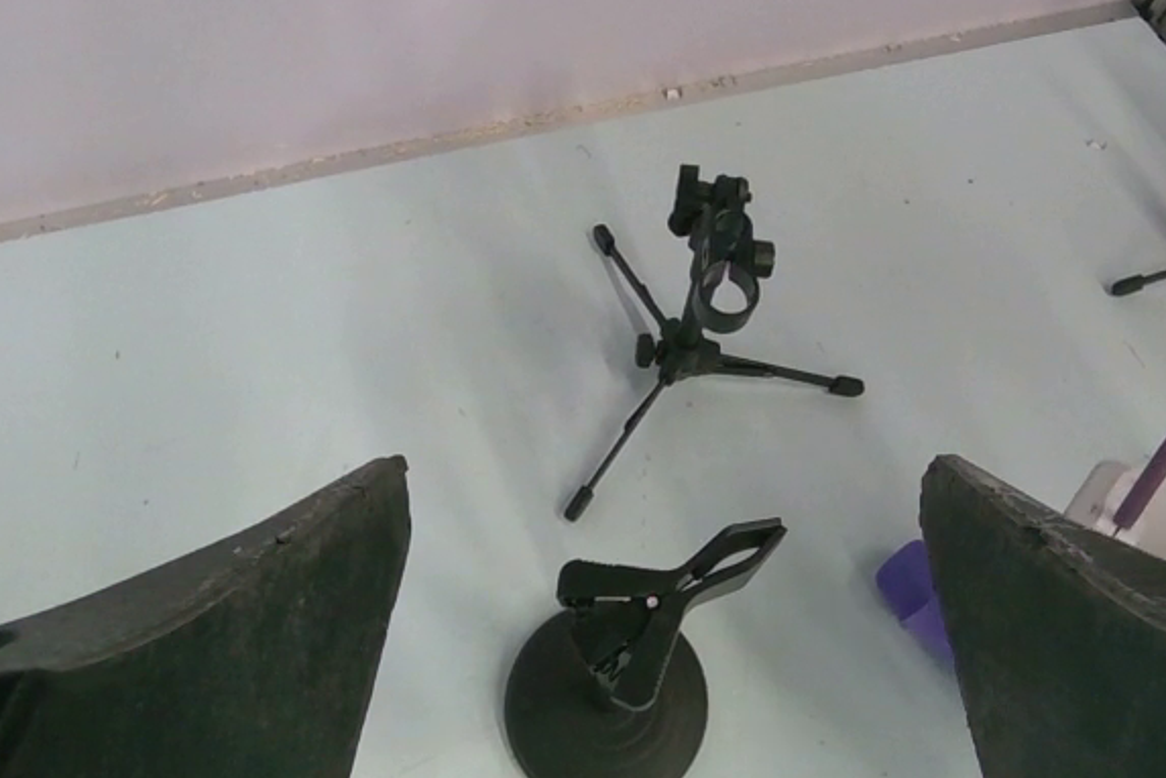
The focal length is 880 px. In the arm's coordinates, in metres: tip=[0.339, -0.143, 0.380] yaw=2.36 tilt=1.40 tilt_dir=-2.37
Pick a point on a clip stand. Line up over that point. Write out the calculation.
Clip stand: at (646, 697)
Spot straight below the gripper: (611, 663)
Error right in the picture ≈ 0.011 m
Error up in the picture ≈ -0.011 m
Picture right, in the arm's axes = (cos(yaw), sin(yaw)) = (cos(2.36), sin(2.36)) = (-0.710, 0.704)
Picture up, in the arm's axes = (-sin(yaw), cos(yaw)) = (-0.704, -0.710)
Move = error right · picture right + error up · picture up = 0.011 · (-0.710, 0.704) + (-0.011) · (-0.704, -0.710) = (0.000, 0.016) m
New position = tip + move = (0.339, -0.143) + (0.000, 0.016) = (0.339, -0.127) m
Distance to move = √(0.000² + 0.016²) = 0.016 m
Lined up before moving (within 0.02 m)? 0.016 < 0.02, so yes
